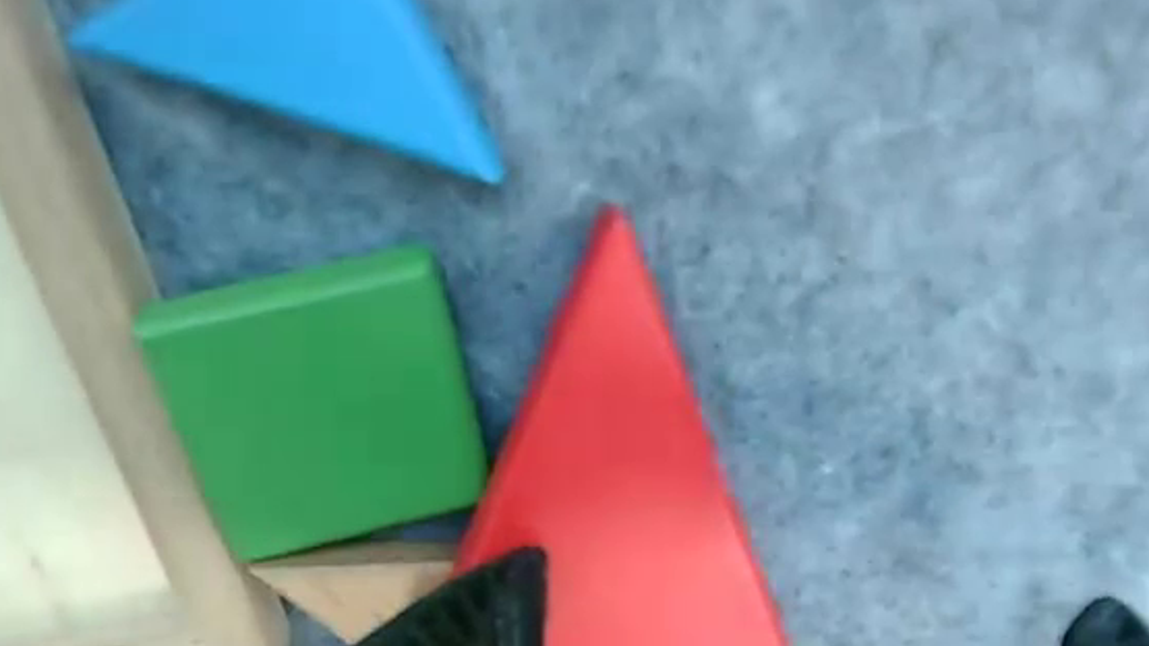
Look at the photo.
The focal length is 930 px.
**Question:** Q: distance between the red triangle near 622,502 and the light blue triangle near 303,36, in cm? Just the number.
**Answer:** 6.5

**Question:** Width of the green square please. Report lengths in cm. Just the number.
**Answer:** 3.6

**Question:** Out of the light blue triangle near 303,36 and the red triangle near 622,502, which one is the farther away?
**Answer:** red triangle

